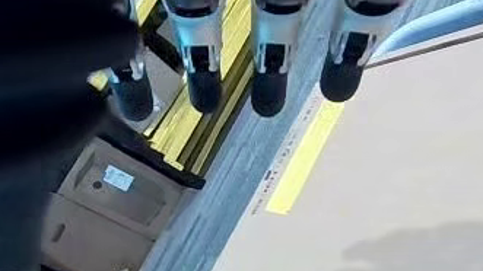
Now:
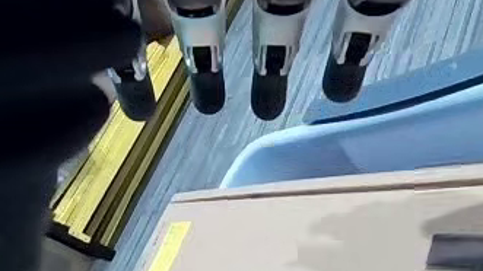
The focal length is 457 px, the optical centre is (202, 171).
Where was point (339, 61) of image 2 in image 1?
on the gripper
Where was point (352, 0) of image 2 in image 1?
on the gripper
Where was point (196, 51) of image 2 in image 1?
on the gripper
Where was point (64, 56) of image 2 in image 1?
on the gripper
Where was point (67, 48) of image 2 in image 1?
on the gripper
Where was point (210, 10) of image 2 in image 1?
on the gripper
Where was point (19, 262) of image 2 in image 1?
on the gripper
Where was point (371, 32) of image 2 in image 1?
on the gripper
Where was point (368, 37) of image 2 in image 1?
on the gripper
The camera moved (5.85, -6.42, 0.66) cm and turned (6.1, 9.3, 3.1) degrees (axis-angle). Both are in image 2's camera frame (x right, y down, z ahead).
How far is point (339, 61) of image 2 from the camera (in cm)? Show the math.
Same point in image 1: it moves with the camera, so can't triangulate
Depth ~ 14.1 cm
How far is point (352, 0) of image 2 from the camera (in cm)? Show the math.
Same point in image 1: it moves with the camera, so can't triangulate
Depth ~ 10.7 cm
